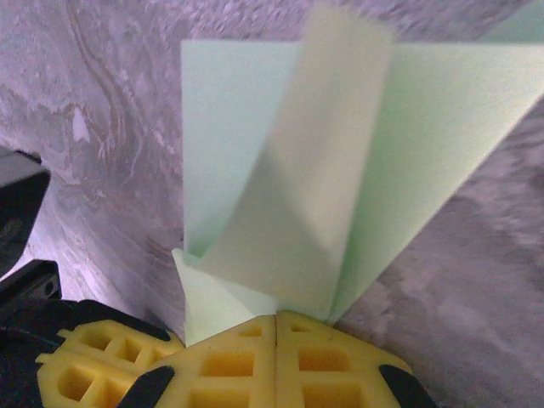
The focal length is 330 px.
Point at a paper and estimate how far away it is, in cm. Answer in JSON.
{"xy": [454, 98], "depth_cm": 5.5}
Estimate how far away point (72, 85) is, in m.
0.168
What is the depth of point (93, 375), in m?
0.108
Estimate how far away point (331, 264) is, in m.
0.076
